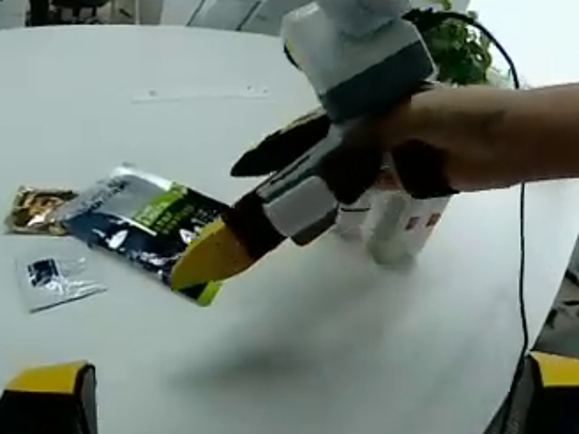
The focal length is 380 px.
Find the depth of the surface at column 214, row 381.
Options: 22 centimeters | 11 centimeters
22 centimeters
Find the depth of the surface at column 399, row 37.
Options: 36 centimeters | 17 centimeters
17 centimeters
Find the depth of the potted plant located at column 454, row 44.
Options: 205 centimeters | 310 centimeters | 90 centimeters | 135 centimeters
90 centimeters
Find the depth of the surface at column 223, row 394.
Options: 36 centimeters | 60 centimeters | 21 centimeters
21 centimeters
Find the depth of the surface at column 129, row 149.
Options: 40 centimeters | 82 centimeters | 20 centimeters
40 centimeters
